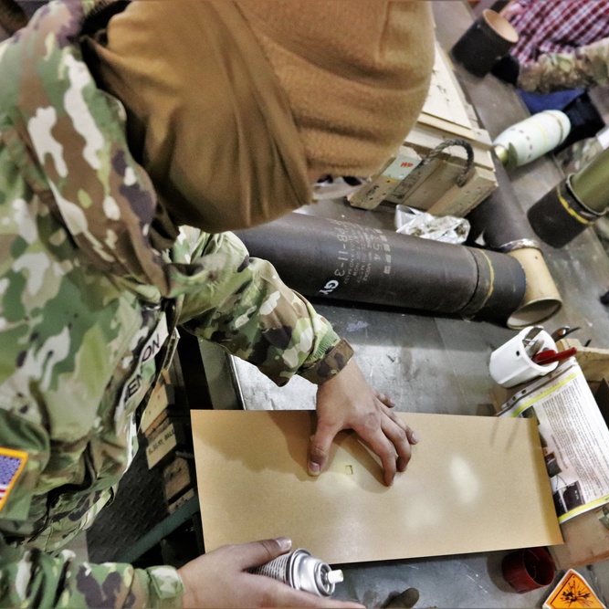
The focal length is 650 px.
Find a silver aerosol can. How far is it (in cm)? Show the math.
Position in the image: (302, 572)
Endpoints: (249, 569), (341, 581)
Size in pixels = sqrt((341 - 249)^2 + (581 - 569)^2) = 93 px
Physical size: about 12.5 cm
Distance = focal length * physical size / size in pixels = 650 * 12.5 / 93 = 87.4 cm
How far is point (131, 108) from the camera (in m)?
0.599
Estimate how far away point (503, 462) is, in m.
1.211
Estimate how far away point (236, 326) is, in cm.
97.9
